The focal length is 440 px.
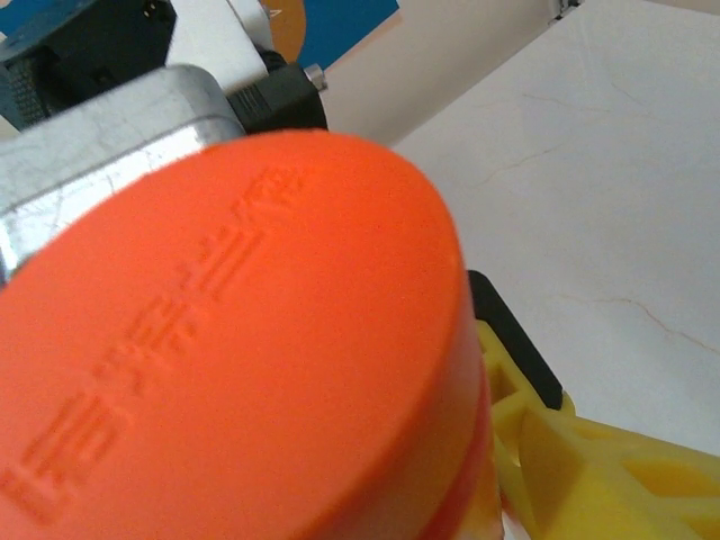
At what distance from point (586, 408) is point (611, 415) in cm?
1.7

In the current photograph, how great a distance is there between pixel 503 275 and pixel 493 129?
228 mm

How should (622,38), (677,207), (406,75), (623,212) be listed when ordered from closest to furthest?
1. (677,207)
2. (623,212)
3. (622,38)
4. (406,75)

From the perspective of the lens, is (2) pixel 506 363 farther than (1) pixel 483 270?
No

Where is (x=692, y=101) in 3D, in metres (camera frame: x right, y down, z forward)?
(0.333, -0.168, 0.436)

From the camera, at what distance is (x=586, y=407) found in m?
0.336

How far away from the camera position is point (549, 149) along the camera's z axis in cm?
50.2

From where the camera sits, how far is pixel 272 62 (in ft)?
0.286

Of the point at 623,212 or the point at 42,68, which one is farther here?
the point at 623,212

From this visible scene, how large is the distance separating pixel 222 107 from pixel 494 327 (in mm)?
77

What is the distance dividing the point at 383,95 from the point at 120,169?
2.240 ft

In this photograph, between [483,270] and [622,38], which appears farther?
[622,38]

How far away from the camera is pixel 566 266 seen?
41.1 cm

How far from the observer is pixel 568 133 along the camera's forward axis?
1.639 ft

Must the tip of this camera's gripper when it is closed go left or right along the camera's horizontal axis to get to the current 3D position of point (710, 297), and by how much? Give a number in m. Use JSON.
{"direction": "right", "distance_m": 0.266}

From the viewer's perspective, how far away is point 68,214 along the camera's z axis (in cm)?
6.2

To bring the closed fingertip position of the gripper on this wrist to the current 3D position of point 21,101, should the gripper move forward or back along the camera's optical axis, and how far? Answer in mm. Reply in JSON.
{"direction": "forward", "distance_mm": 38}

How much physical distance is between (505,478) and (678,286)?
34.4 cm

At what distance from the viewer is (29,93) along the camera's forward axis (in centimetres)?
13.0

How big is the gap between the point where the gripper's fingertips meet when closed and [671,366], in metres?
0.325

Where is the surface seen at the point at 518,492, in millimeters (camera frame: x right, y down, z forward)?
(32, 45, 88)

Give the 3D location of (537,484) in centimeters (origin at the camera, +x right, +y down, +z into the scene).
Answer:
(3.4, 4.1, 8.4)

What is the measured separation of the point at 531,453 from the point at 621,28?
0.643m

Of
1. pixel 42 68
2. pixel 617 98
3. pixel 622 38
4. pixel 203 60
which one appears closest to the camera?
pixel 203 60

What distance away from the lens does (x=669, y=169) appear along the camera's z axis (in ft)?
1.342

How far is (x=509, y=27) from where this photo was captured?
689 mm

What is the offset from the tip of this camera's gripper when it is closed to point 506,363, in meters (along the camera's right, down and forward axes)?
(0.033, -0.012, 0.009)
